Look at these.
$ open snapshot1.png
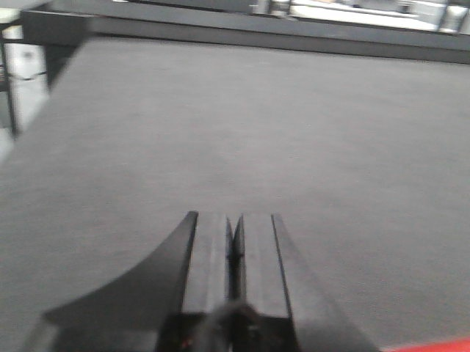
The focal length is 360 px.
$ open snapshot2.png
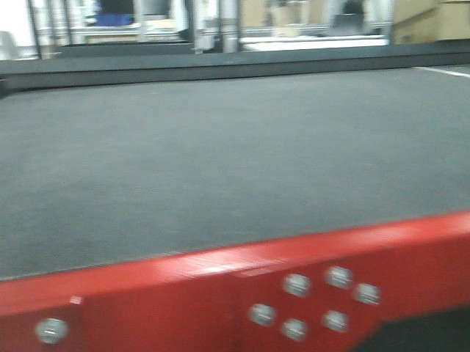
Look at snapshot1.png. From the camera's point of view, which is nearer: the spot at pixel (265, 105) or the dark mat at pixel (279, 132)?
the dark mat at pixel (279, 132)

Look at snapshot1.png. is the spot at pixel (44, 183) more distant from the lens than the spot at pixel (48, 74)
no

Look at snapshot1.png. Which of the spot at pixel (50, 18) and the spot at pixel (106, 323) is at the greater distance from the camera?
the spot at pixel (50, 18)

